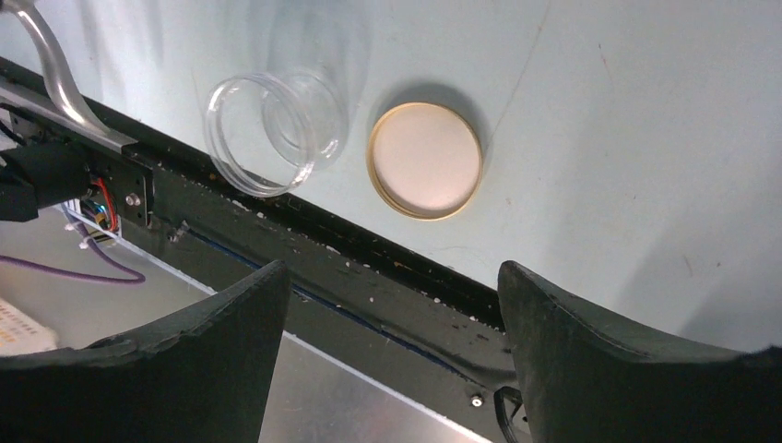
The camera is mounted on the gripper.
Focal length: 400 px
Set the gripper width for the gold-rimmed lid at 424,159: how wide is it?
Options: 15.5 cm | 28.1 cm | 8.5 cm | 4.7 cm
8.5 cm

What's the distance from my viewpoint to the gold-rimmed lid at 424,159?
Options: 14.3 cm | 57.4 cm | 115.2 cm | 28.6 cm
28.6 cm

